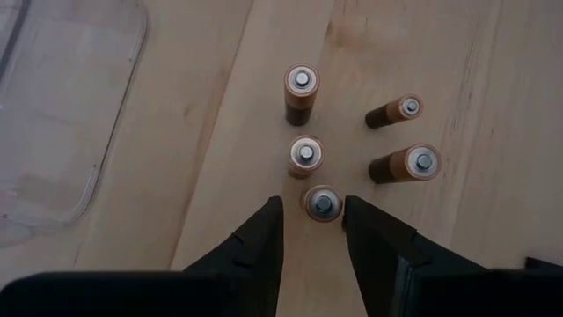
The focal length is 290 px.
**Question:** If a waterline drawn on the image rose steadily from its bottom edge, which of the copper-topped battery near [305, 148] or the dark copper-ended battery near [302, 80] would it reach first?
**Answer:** the copper-topped battery

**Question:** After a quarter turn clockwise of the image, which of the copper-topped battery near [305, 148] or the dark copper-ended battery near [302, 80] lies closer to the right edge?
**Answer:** the dark copper-ended battery

